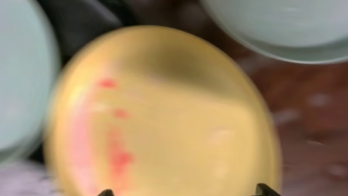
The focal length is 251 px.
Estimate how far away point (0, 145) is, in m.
0.245
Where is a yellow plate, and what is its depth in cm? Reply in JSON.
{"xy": [165, 124], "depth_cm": 21.8}
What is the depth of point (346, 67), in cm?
19.6
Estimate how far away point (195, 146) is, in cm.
21.7
